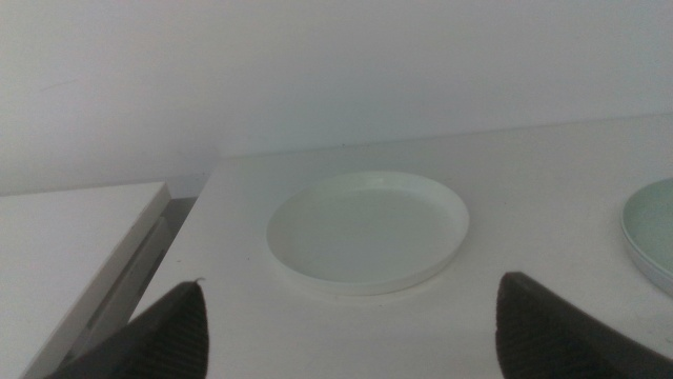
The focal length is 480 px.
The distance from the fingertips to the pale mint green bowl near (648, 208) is 16.2 in.
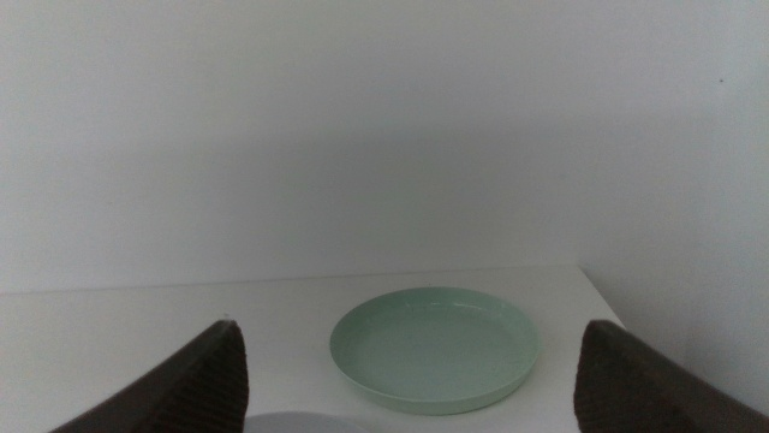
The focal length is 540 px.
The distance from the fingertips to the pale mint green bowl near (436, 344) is 15.5 in.
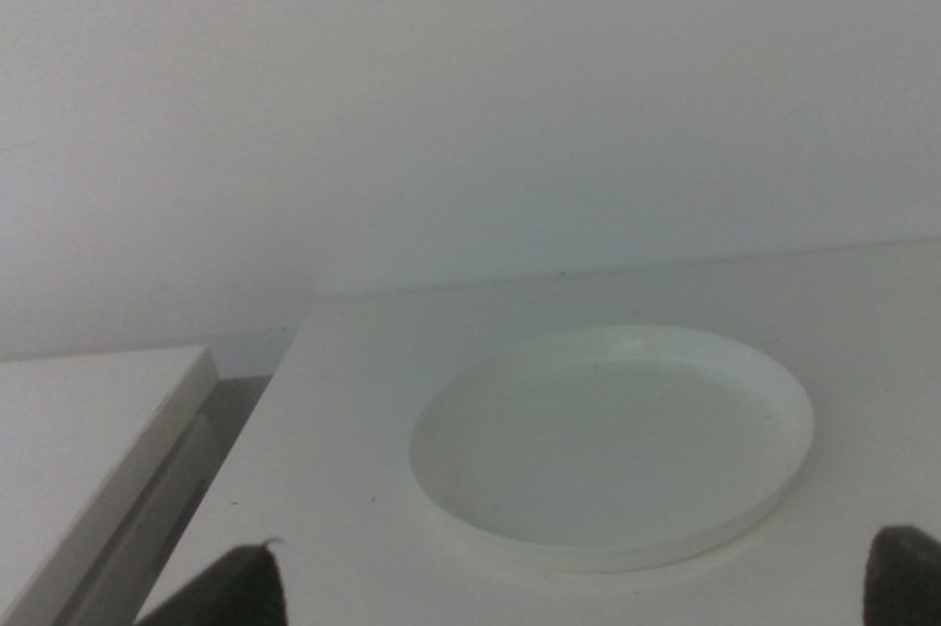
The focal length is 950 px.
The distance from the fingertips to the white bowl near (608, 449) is 12.9 in.
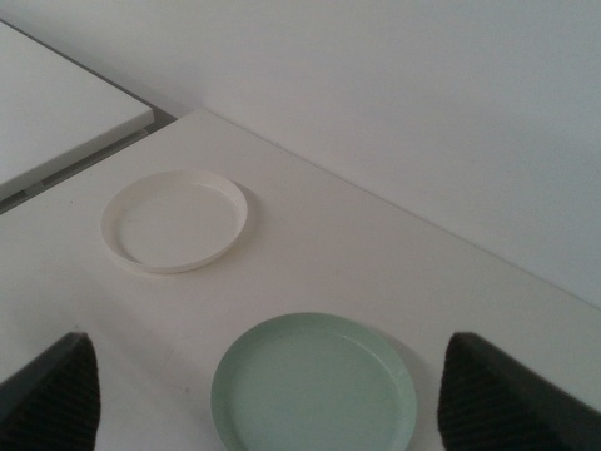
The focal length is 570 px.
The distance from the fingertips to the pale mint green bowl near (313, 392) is 17.1 in.
